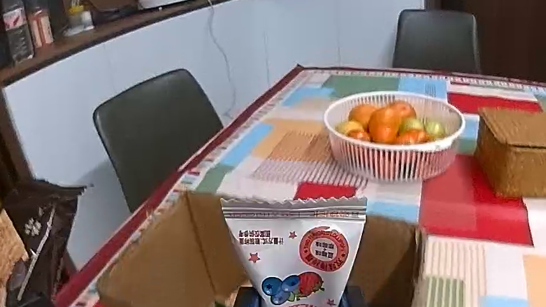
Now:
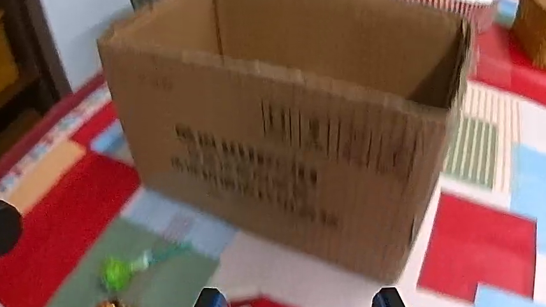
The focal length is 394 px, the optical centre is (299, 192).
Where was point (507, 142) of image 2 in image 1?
[474, 296]
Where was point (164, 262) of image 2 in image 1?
out of view
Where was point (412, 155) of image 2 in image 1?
out of view
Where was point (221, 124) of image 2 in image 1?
out of view
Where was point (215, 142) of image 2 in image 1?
out of view
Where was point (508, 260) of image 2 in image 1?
out of view
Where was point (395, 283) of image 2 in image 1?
out of view
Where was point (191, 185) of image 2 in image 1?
out of view
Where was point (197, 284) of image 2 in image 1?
out of view
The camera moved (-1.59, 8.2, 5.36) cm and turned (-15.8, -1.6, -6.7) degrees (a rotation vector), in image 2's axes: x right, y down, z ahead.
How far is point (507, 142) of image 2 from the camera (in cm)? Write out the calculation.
In image 1: (474, 296)
Lens distortion: too large to triangulate
Estimated depth ≈ 38.1 cm
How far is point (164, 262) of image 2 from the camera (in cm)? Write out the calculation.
In image 1: out of view, so can't triangulate
Estimated depth ≈ 29.2 cm
